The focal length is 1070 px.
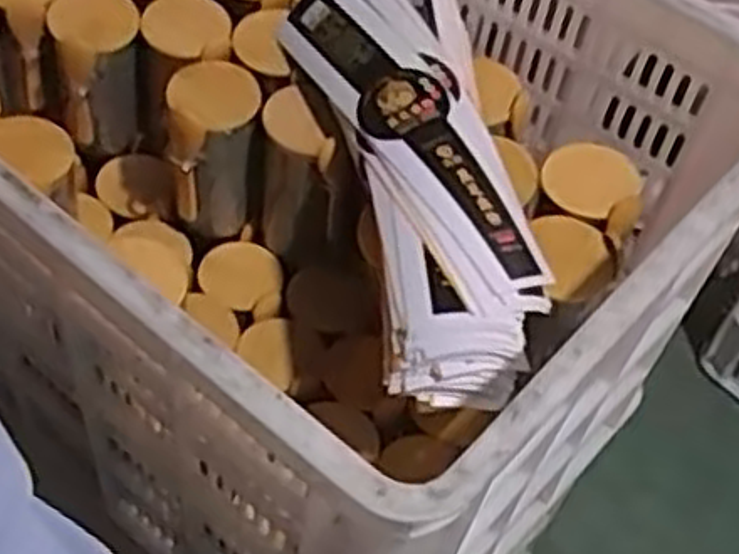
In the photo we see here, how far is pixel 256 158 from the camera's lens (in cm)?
83.0

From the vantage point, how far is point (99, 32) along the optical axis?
0.777 meters

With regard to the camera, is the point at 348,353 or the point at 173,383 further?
the point at 348,353

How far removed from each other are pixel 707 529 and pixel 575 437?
0.556 meters

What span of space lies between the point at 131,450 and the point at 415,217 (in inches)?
9.62

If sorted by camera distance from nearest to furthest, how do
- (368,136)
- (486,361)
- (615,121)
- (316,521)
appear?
(316,521) < (486,361) < (368,136) < (615,121)

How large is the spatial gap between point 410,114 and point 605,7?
157mm

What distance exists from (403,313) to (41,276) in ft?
0.693

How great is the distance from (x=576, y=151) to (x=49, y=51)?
397 mm

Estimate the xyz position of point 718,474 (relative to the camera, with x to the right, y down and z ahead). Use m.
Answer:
(0.418, 0.238, 1.292)

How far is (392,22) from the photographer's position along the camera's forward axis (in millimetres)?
763

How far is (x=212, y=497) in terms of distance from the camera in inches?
25.75

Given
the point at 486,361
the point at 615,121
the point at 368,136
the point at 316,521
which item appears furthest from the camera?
the point at 615,121

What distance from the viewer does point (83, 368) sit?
672 millimetres

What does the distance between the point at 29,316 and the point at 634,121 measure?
1.450ft

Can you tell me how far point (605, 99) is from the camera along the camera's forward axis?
78.8 centimetres

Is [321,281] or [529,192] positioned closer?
[529,192]

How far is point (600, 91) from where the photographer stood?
786 mm

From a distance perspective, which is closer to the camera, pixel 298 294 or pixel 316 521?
pixel 316 521

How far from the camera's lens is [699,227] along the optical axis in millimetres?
590

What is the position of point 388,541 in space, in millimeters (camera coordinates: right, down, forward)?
(9, 128, 512)

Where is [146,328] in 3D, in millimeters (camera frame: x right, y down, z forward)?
(-110, 25, 526)

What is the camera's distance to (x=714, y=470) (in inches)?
50.99
